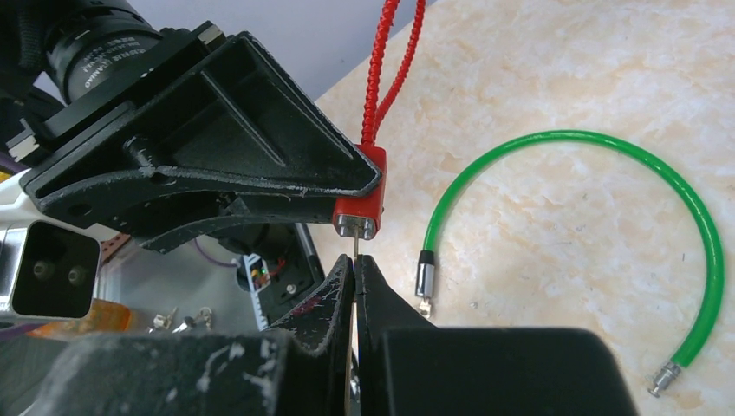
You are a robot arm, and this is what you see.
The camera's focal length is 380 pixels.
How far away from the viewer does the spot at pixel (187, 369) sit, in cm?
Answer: Roughly 3.1 cm.
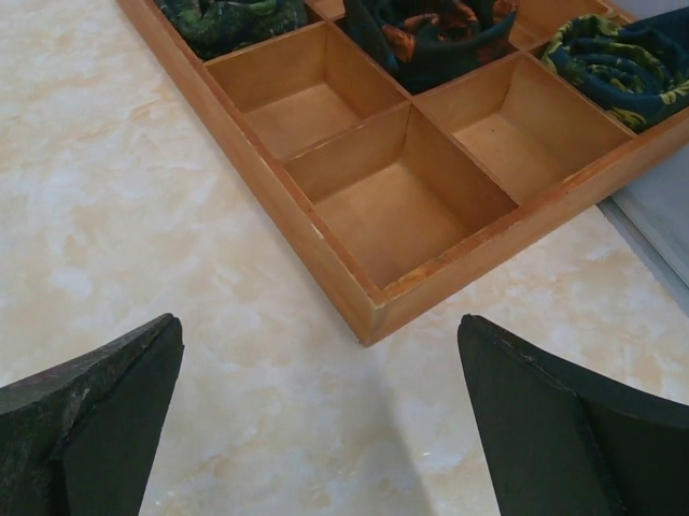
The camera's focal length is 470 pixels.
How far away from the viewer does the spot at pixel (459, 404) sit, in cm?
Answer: Roughly 21.9 cm.
